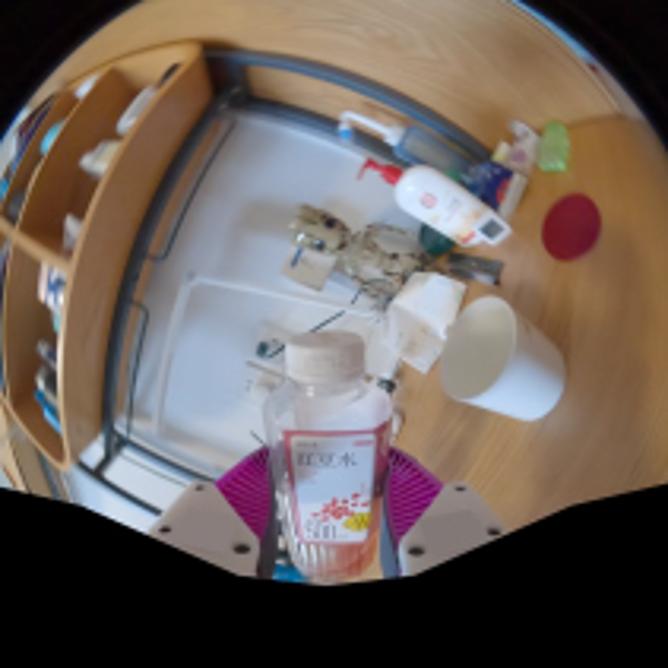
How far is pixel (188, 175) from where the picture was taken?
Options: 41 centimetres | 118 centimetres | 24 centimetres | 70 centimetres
41 centimetres
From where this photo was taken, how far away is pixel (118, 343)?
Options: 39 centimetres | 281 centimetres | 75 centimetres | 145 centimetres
39 centimetres
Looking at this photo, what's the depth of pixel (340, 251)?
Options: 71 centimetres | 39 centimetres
39 centimetres
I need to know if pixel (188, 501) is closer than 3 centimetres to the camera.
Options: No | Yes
No
